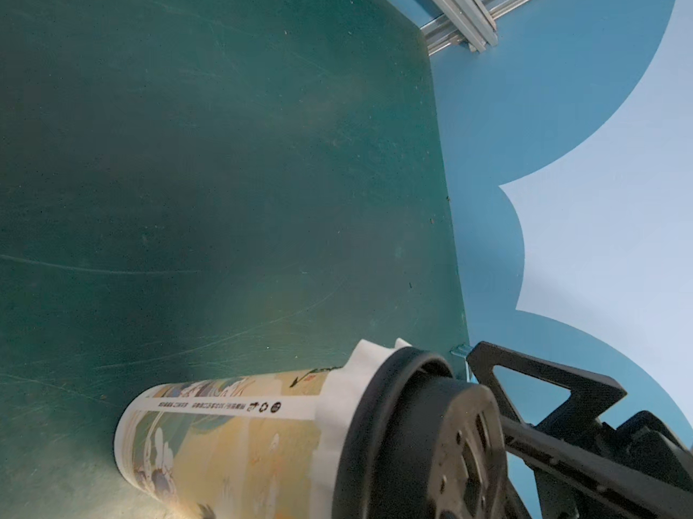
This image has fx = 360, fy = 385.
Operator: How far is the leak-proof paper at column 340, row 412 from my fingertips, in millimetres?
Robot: 23
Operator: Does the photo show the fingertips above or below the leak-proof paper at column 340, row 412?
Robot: below
